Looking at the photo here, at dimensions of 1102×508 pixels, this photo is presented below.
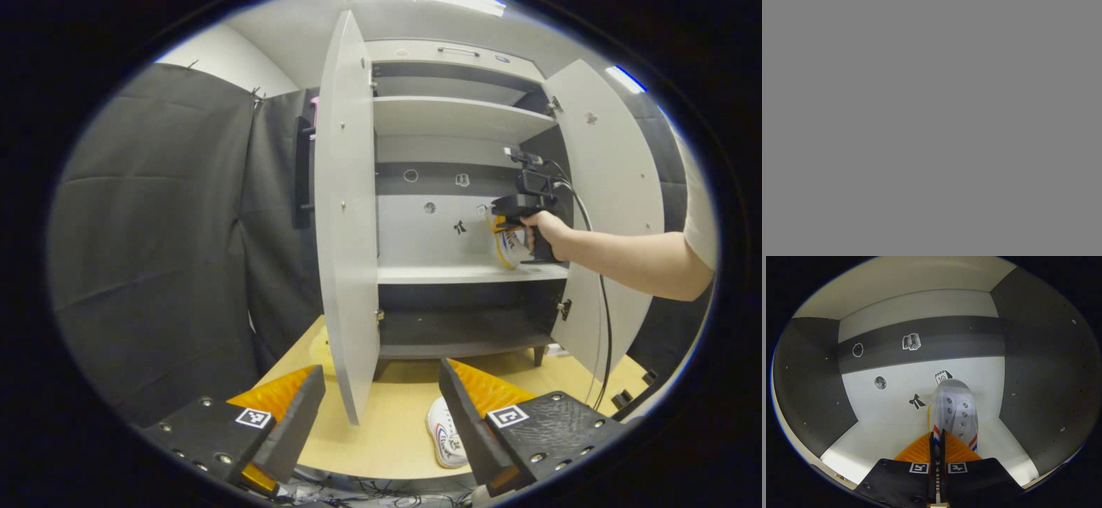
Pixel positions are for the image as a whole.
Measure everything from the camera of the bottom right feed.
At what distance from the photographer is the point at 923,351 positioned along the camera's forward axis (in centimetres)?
24.4

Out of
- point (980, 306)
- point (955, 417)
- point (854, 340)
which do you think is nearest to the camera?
point (955, 417)

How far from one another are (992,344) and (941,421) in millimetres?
228

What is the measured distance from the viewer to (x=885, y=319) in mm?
224

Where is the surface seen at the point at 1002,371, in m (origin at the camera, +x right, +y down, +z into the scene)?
(0.173, -0.032, 0.246)

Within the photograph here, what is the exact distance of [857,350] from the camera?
24.8 centimetres

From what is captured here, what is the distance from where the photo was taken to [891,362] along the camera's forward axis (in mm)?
254

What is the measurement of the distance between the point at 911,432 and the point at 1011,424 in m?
0.261

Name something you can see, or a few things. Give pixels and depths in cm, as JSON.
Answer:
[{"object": "back wall", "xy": [914, 359], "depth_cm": 25.0}, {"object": "white shoe", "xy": [955, 410], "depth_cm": 14.8}]

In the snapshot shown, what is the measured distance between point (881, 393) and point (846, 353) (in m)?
0.184

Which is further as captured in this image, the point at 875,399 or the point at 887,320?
the point at 875,399

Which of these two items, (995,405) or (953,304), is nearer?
(953,304)

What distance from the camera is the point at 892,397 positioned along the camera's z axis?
0.281 metres

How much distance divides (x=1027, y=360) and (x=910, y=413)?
1.022 feet

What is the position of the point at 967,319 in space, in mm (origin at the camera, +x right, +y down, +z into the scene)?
(77, -169, 216)

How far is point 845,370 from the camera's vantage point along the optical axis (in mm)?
266

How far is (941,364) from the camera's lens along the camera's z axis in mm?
250

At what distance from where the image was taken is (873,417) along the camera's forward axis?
307 mm
